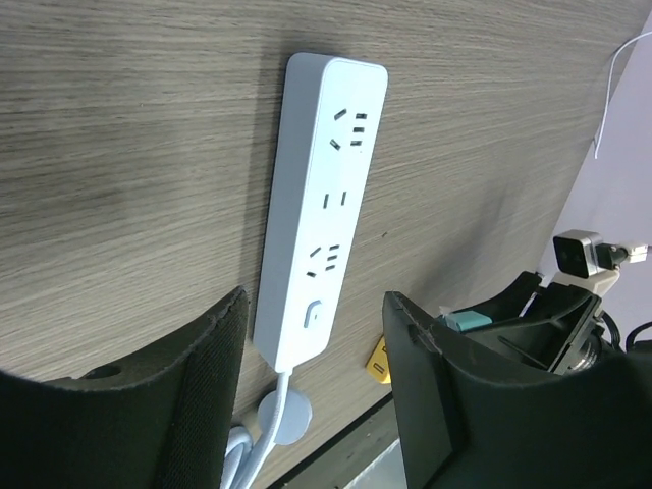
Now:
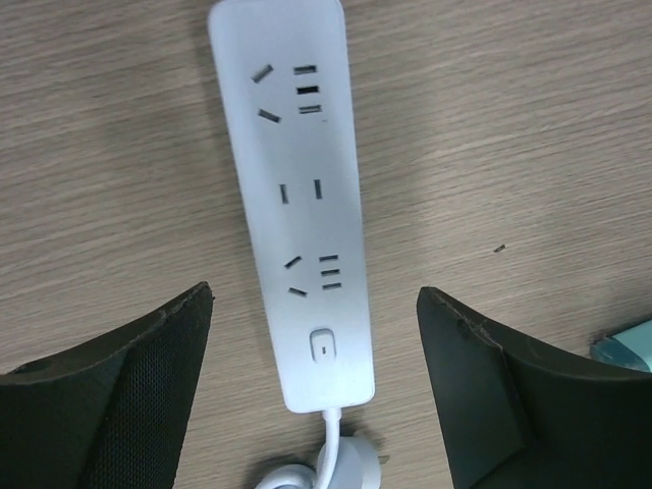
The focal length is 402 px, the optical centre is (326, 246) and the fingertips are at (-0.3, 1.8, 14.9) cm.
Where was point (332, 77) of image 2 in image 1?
[371, 124]
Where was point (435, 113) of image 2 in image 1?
[378, 145]
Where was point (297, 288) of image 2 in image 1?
[312, 271]
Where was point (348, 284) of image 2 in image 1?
[338, 266]
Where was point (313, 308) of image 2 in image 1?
[316, 285]
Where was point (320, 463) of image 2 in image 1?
[266, 415]
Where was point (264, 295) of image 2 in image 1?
[291, 278]
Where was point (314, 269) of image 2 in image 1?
[325, 256]
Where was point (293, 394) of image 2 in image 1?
[281, 354]
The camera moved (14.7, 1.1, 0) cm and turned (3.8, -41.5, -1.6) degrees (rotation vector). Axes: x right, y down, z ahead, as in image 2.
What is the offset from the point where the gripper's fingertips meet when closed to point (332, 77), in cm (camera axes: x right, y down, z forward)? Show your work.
Match in image 1: (371, 124)
Lens distortion: small
With the camera's turn undone = (371, 124) rotated by (-3.8, 41.5, 1.6) degrees = (770, 110)
Shift in x = 770 - 332 = 438 px
Pixels from centre = 770 - 326 = 444 px
Depth = (focal length * move right - pixels from centre * move ahead) / shift = (402 * 14.7 - 444 * 0) / 438 = (5909.4 - 0) / 438 = 5909.4 / 438 = 13.5 cm
Right of the camera = (x - centre x) * depth / focal length = (332 - 326) * 13.5 / 402 = 0.2 cm
Down from the camera = (y - centre y) * depth / focal length = (77 - 246) * 13.5 / 402 = -5.7 cm
From the fingertips = (right, down, depth) - fingertips = (0.2, -5.7, 13.5) - (-0.3, 1.8, 14.9) = (0.5, -7.5, -1.4) cm
Between the fingers? no
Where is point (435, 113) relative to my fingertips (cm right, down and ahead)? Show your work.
Match in image 1: (378, 145)
Lens distortion: small
With the camera's turn undone = (378, 145) rotated by (-3.8, 41.5, 1.6) degrees = (785, 139)
Shift in x = 785 - 435 = 350 px
Pixels from centre = 785 - 326 = 459 px
Depth = (focal length * move right - pixels from centre * move ahead) / shift = (402 * 14.7 - 459 * 0) / 350 = (5909.4 - 0) / 350 = 5909.4 / 350 = 16.9 cm
Right of the camera = (x - centre x) * depth / focal length = (435 - 326) * 16.9 / 402 = 4.6 cm
Down from the camera = (y - centre y) * depth / focal length = (113 - 246) * 16.9 / 402 = -5.6 cm
From the fingertips = (right, down, depth) - fingertips = (4.6, -5.6, 16.9) - (-0.3, 1.8, 14.9) = (4.9, -7.4, 2.0) cm
Between the fingers? no
